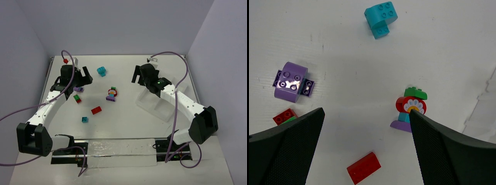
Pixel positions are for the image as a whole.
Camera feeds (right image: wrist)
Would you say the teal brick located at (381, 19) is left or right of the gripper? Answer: right
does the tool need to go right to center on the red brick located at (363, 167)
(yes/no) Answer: no
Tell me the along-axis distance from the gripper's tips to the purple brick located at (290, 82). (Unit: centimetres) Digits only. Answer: 8.1
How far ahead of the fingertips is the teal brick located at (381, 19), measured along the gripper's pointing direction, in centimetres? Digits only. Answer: 21.2
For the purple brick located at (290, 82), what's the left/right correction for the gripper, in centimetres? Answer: left by 12.2
